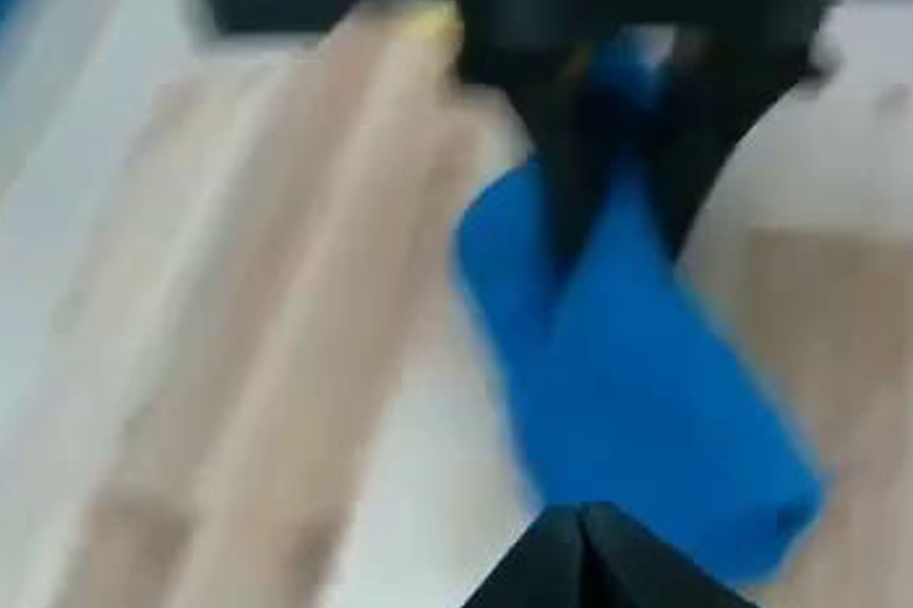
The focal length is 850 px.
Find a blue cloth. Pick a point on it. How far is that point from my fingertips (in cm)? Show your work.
Where the fingertips would meet: pixel (571, 542), depth ~ 11.0 cm
Blue cloth: pixel (650, 429), depth ~ 19.3 cm
Ahead = object depth - fingertip depth = 19.3 - 11.0 = 8.3 cm
Right of the fingertips ~ 2.6 cm
Down from the fingertips ~ -1.1 cm
Distance = sqrt(ahead**2 + right**2 + down**2) = sqrt(8.3**2 + 2.6**2 + (-1.1)**2) = 8.8 cm
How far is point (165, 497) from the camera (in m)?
0.24
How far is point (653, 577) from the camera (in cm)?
8.1
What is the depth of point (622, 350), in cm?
19.8
